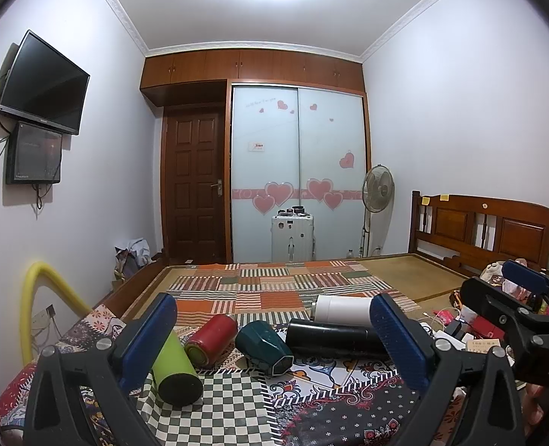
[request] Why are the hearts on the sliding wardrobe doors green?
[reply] The hearts on the wardrobe doors are actually pink, not green.
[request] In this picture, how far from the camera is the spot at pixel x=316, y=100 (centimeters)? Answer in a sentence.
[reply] It's about 227 centimeters away.
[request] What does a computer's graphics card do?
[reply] It processes and renders the images shown on the screen.
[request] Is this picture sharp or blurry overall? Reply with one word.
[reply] Sharp
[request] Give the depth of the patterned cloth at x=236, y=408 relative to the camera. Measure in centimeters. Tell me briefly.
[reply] Around 24 centimeters.
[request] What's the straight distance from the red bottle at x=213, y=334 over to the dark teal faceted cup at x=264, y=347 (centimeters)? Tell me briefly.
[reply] Somewhere around 10 centimeters.
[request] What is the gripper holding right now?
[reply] Nothing, it's empty
